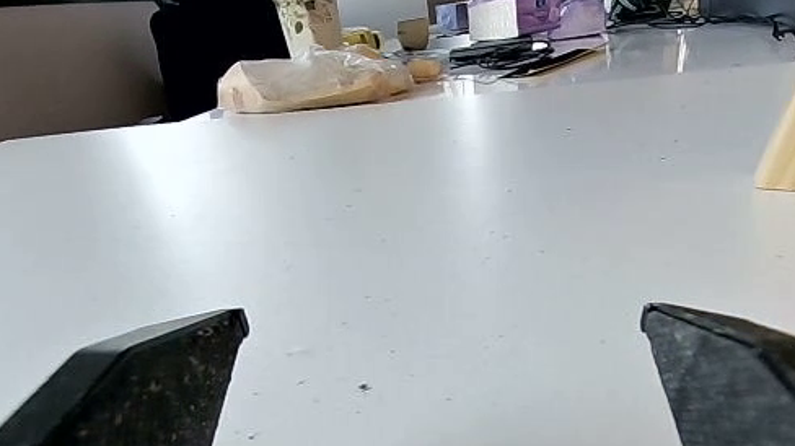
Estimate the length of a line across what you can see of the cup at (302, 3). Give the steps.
Actual span ≈ 7.6 cm
Edge pixels: (277, 7), (336, 0)
Apparent span = √((336 − 277)² + (7 − 0)²) = 59 px
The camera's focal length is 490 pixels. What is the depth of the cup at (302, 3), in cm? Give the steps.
Distance from the camera = focal length × actual span / apparent span = 490 × 7.6 / 59 = 63.1 cm
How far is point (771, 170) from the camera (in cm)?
21.2
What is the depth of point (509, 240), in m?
0.206
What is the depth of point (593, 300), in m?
0.161
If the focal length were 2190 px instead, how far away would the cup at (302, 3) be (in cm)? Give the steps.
Distance from the camera = focal length × actual span / apparent span = 2190 × 7.6 / 59 = 282.1 cm
